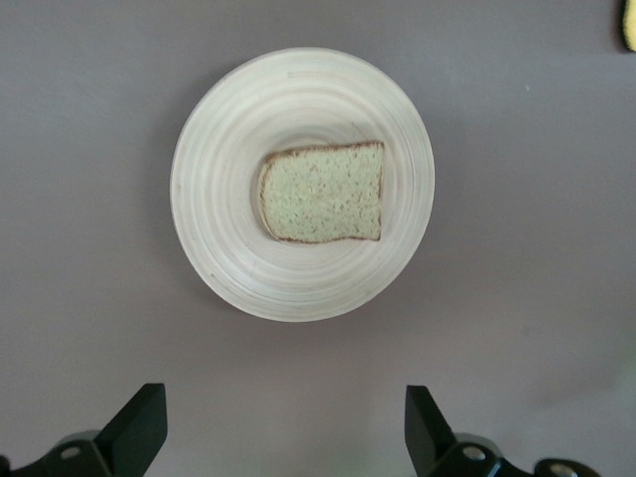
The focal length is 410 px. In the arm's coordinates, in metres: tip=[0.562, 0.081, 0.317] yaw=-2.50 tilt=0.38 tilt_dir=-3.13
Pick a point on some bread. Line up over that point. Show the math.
Bread: at (319, 191)
Going straight down, the gripper lands at: (214, 232)
Offset right in the image ≈ 0.120 m
Offset up in the image ≈ 0.038 m
Image right, in the arm's axes = (cos(yaw), sin(yaw)) = (cos(-2.50), sin(-2.50)) = (-0.801, -0.598)
Image up, in the arm's axes = (-sin(yaw), cos(yaw)) = (0.598, -0.801)
Move = offset right × image right + offset up × image up = 0.120 × (-0.801, -0.598) + 0.038 × (0.598, -0.801) = (-0.073, -0.102) m
Goal = tip + move = (0.562, 0.081) + (-0.073, -0.102) = (0.489, -0.021) m
Distance to move = √((-0.073)² + (-0.102)²) = 0.125 m
Lined up before moving (within 0.02 m)? 0.125 ≥ 0.02, so no
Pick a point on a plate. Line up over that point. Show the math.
Plate: at (290, 99)
Going straight down, the gripper lands at: (214, 232)
Offset right in the image ≈ 0.091 m
Offset up in the image ≈ 0.137 m
Image right, in the arm's axes = (cos(yaw), sin(yaw)) = (cos(-2.50), sin(-2.50)) = (-0.801, -0.598)
Image up, in the arm's axes = (-sin(yaw), cos(yaw)) = (0.598, -0.801)
Move = offset right × image right + offset up × image up = 0.091 × (-0.801, -0.598) + 0.137 × (0.598, -0.801) = (0.009, -0.164) m
Goal = tip + move = (0.562, 0.081) + (0.009, -0.164) = (0.571, -0.083) m
Distance to move = √(0.009² + (-0.164)²) = 0.164 m
Lined up before moving (within 0.02 m)? 0.164 ≥ 0.02, so no
